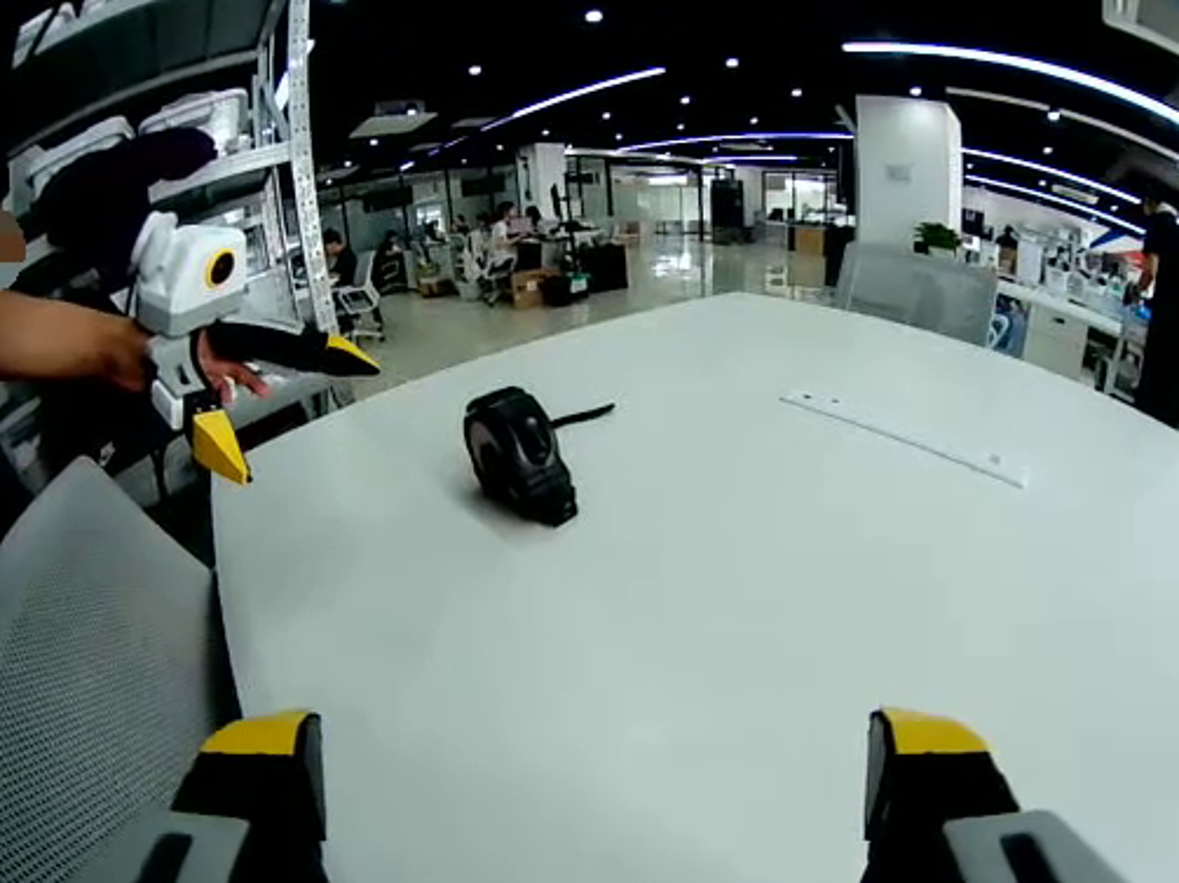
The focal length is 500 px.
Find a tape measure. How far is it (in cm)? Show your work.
Location: (523, 453)
Edge pixels: (506, 507), (539, 402)
Size in the image = √((539 − 506)² + (507 − 402)²) = 110 px
Real size ≈ 8.2 cm
Distance from the camera = focal length × real size ÷ size in the image = 500 × 8.2 ÷ 110 = 37.3 cm
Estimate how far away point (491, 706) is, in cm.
22.9
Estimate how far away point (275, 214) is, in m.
1.17
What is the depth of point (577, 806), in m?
0.18
